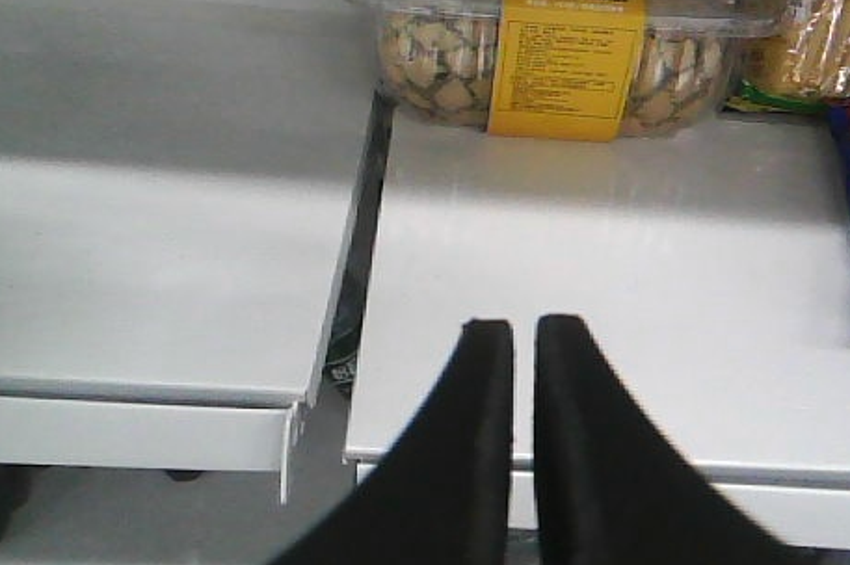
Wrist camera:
Q: From the gripper, is the shelf board at <668, 298> toward the left or right edge of the image?
A: Right.
Q: Can you tell me whether moving the gripper 10 centimeters forward would bring its fingertips beyond the shelf board at <668, 298>?
A: No.
